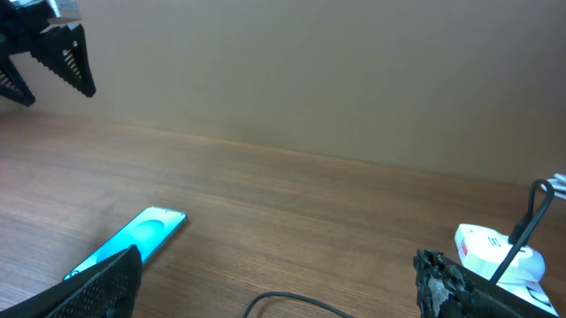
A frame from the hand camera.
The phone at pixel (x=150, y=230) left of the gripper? Yes.
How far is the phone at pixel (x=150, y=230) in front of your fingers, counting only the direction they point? About 23.3 centimeters.
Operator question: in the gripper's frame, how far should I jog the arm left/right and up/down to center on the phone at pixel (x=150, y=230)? 17.4 centimeters to the left and 17.4 centimeters down.
